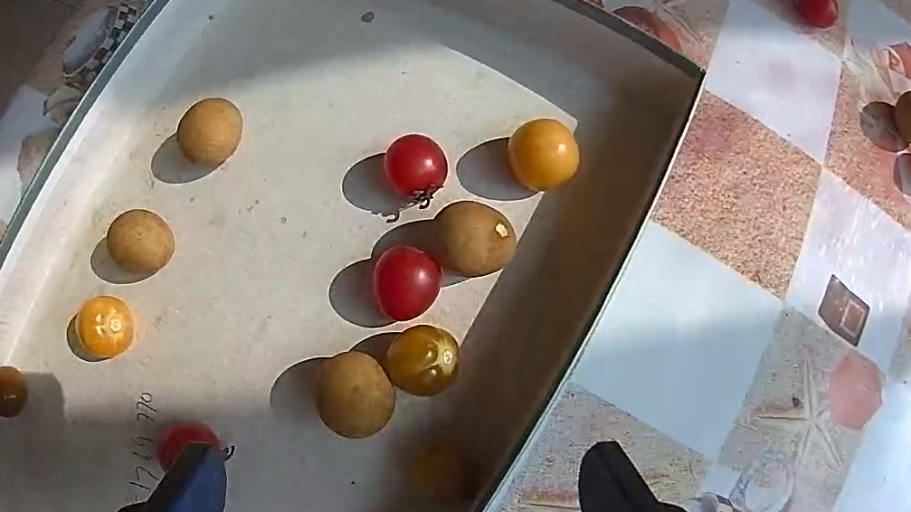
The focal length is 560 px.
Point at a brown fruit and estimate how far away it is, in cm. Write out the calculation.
Location: (477, 237)
Opposite edges: (472, 201), (480, 275)
Apparent span = sqrt((480 - 472)^2 + (275 - 201)^2) = 74 px
True span ≈ 2.4 cm
Distance from the camera = focal length * true span / apparent span = 560 * 2.4 / 74 = 18.2 cm
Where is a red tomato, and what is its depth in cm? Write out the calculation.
Location: (406, 278)
Opposite edges: (406, 246), (406, 319)
Apparent span = 319 - 246 = 73 px
True span ≈ 2.4 cm
Distance from the camera = focal length * true span / apparent span = 560 * 2.4 / 73 = 18.4 cm
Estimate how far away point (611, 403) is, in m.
0.182
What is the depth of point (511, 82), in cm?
20.2
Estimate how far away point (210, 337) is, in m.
0.202
